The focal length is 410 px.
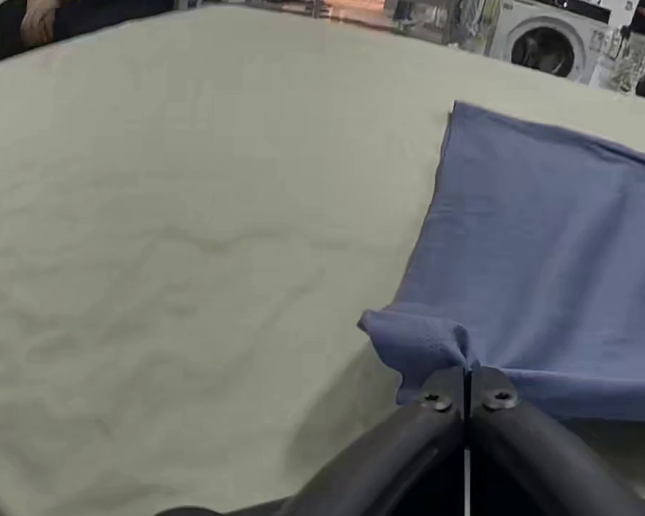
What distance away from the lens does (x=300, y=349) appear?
0.221m

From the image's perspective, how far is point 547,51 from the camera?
1741mm

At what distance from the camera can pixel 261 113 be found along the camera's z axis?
45.9 cm

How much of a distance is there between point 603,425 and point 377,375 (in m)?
0.127

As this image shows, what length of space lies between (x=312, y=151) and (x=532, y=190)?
0.219 metres

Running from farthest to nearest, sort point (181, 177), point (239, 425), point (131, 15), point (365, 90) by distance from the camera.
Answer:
point (131, 15) > point (365, 90) > point (181, 177) > point (239, 425)

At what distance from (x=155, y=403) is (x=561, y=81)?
1.068m

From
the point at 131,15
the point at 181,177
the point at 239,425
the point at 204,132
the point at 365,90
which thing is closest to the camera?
the point at 239,425

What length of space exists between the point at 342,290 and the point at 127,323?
5.16 inches

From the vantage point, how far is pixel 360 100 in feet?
1.712

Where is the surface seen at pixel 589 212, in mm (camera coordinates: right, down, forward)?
(244, -37, 318)

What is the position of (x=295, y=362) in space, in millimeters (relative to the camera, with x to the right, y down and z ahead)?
(-16, 54, 214)

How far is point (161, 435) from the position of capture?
0.180 meters

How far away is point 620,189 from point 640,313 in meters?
0.200

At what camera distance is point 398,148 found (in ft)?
1.365

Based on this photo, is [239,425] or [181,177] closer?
[239,425]

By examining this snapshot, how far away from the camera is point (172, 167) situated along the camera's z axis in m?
0.352

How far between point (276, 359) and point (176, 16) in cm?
102.0

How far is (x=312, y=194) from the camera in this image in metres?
0.336

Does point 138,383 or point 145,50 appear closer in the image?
point 138,383

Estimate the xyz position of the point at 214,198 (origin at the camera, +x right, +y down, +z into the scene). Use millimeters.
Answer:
(-87, -44, 321)

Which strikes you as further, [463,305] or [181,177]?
[181,177]

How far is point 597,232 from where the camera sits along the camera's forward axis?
11.63 inches
